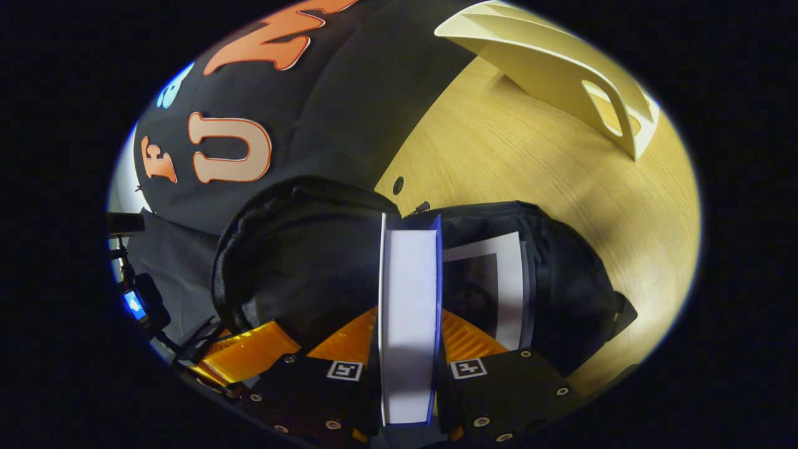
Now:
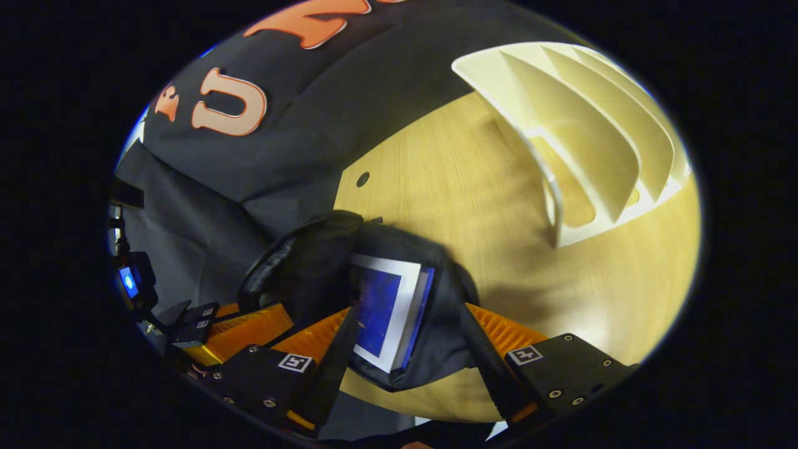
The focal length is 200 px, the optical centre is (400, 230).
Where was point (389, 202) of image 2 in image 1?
[437, 194]
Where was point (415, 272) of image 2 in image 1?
[514, 243]
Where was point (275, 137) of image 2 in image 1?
[291, 170]
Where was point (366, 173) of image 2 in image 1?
[399, 178]
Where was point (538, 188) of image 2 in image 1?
[579, 118]
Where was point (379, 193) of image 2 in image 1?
[422, 190]
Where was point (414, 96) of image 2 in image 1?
[413, 88]
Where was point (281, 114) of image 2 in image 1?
[288, 144]
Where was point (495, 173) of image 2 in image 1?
[533, 120]
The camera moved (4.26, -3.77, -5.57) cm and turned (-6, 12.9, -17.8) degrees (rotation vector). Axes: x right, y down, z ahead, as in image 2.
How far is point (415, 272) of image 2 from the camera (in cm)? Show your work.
Match in image 1: (514, 243)
Lens distortion: too large to triangulate
Estimated depth: about 24.8 cm
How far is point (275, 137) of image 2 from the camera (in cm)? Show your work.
Match in image 1: (291, 170)
Lens distortion: too large to triangulate
Estimated depth: about 47.7 cm
